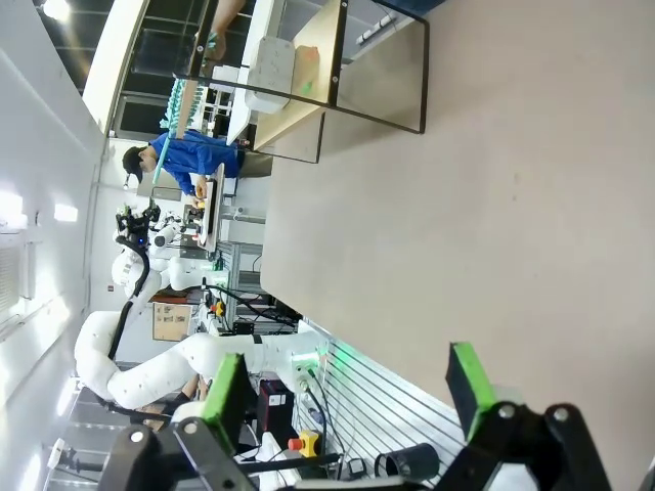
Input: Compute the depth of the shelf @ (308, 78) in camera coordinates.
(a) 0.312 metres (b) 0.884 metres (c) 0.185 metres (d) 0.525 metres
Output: d
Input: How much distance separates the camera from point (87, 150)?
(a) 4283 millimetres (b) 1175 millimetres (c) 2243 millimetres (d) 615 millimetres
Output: a
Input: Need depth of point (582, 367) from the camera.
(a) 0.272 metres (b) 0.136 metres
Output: a
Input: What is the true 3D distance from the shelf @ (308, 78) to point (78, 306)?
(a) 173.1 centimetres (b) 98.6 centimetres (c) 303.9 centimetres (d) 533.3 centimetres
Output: d
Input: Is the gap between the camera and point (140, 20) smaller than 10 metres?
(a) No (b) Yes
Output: b
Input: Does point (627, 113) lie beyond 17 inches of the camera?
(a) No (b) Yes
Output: a
